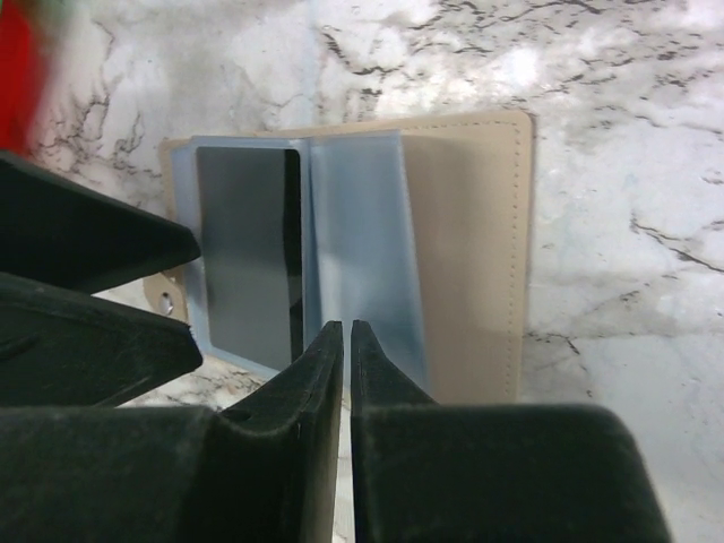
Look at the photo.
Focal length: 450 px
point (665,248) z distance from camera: 11 centimeters
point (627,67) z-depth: 11 centimeters
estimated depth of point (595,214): 12 centimeters
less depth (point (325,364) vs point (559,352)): Point (325,364)
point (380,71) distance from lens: 14 centimeters
